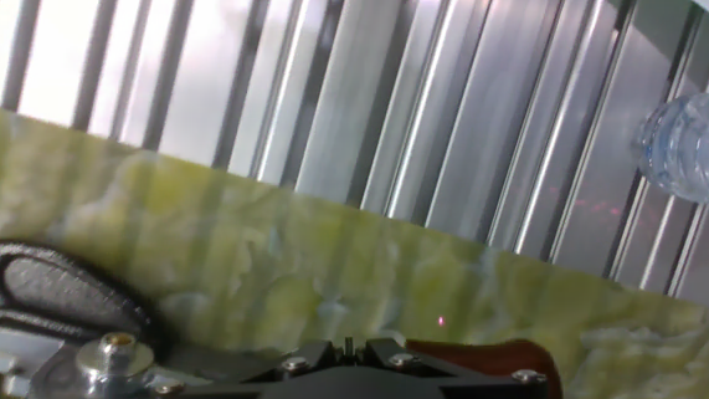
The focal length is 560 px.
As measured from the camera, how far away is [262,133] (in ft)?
1.026

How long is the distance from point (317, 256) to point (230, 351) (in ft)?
0.244

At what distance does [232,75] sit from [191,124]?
0.117 feet

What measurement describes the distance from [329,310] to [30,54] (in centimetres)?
21.5

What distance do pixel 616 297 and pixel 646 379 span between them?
0.055 meters

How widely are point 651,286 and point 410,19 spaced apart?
20.9cm

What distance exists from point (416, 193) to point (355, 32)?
95mm

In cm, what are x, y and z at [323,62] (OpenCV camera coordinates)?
(-1.7, -7.5, 30.9)

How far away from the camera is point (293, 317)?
32.6 centimetres

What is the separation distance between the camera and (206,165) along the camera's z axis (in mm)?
313

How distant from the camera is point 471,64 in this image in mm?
312

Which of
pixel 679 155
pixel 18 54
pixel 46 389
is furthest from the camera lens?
pixel 18 54

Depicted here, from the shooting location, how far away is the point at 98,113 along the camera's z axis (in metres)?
0.308

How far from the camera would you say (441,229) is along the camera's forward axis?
1.059ft

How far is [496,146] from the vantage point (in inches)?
12.51

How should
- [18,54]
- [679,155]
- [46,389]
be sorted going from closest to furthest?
[46,389] → [679,155] → [18,54]

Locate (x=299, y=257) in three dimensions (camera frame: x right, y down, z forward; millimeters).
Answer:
(-31, 33, 321)

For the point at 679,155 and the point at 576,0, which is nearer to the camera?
the point at 679,155

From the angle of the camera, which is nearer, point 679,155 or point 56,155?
point 679,155

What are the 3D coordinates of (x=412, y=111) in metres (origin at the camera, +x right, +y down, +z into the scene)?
(0.033, -0.050, 0.314)

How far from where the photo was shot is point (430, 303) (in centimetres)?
32.7

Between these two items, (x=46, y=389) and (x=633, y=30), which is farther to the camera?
(x=633, y=30)

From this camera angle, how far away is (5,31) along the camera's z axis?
0.988 ft
